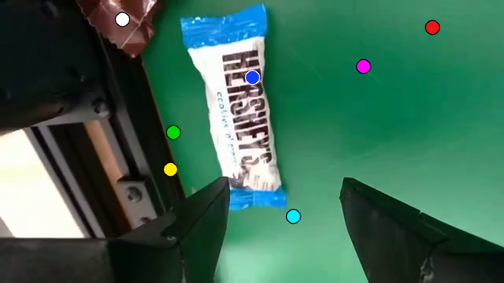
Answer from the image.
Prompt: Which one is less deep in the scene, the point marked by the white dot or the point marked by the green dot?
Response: the point marked by the white dot

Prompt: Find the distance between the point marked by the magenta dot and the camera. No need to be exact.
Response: about 103 mm

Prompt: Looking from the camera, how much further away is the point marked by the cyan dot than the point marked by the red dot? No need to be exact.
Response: about 54 mm

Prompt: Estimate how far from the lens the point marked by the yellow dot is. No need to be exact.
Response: about 148 mm

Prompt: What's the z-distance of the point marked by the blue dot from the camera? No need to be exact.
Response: about 108 mm

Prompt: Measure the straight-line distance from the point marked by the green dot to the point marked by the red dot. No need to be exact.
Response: about 126 mm

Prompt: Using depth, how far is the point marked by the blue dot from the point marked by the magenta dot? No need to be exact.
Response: about 46 mm

